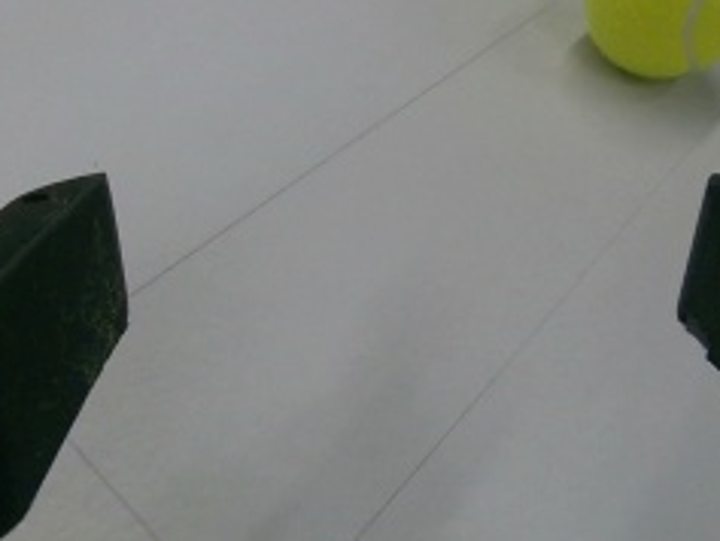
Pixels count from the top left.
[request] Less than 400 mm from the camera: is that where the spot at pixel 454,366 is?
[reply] Yes
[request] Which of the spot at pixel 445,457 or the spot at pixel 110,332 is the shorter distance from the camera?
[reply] The spot at pixel 110,332
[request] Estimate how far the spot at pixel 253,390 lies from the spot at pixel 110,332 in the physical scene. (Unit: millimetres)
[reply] 81 mm
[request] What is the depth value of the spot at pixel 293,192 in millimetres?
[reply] 217 mm
